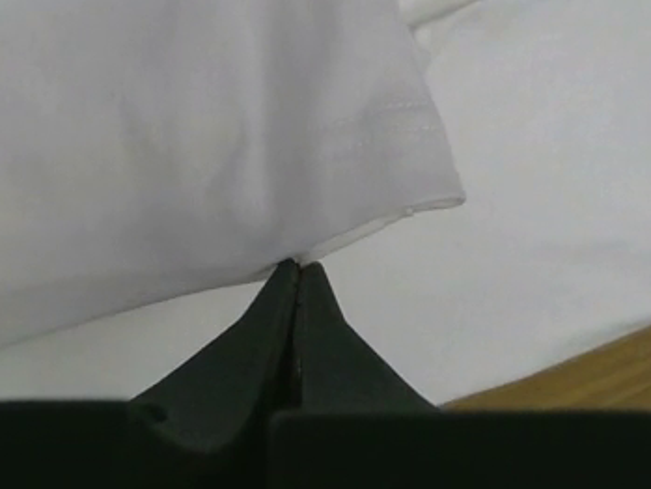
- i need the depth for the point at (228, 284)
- Roughly 192 millimetres
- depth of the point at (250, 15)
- Roughly 173 millimetres
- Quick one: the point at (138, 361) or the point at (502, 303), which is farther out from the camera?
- The point at (502, 303)
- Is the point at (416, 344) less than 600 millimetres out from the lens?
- Yes
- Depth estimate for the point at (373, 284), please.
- Roughly 224 millimetres
